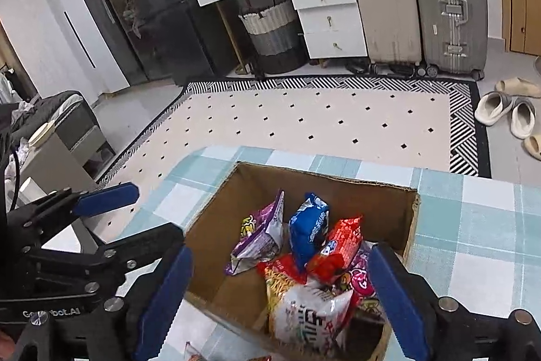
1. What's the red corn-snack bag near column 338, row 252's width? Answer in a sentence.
The span of the red corn-snack bag near column 338, row 252 from edge to edge is 0.031 meters.
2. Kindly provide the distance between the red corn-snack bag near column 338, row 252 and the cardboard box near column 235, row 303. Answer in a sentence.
As the crow flies, the red corn-snack bag near column 338, row 252 to the cardboard box near column 235, row 303 is 0.159 meters.
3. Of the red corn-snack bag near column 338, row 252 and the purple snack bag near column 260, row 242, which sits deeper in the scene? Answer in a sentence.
In this photo, of the red corn-snack bag near column 338, row 252 and the purple snack bag near column 260, row 242, the more distant one is the purple snack bag.
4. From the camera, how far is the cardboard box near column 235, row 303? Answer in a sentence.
The picture puts the cardboard box near column 235, row 303 at a depth of 0.325 meters.
